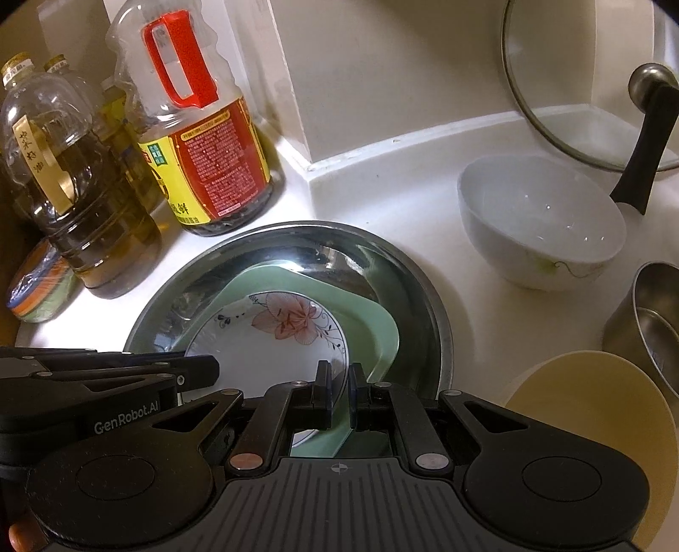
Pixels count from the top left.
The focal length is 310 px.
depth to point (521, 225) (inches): 8.6
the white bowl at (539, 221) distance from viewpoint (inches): 8.4
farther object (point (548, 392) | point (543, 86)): point (543, 86)
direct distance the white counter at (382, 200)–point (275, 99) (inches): 5.7
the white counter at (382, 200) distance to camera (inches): 11.6
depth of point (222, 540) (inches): 1.4
